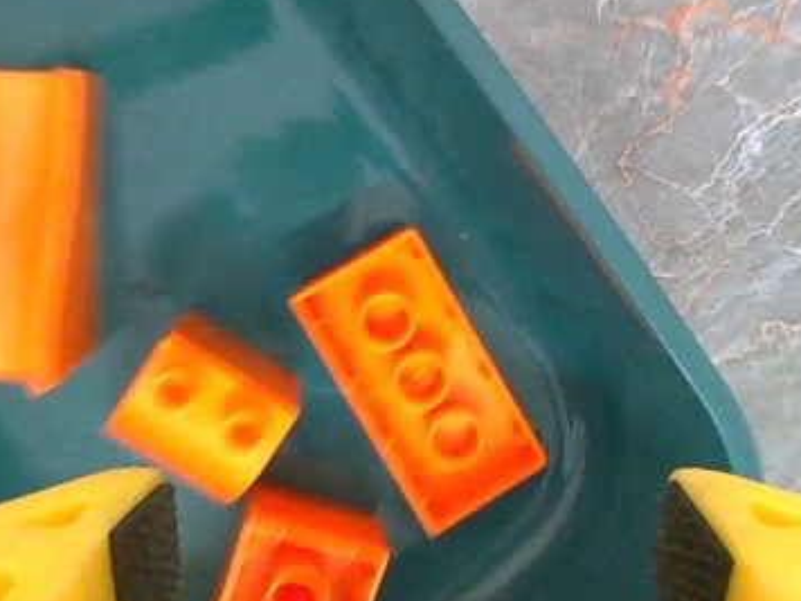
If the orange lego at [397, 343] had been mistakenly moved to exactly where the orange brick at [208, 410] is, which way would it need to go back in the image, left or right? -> right
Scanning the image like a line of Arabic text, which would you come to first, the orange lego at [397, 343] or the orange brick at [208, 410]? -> the orange lego
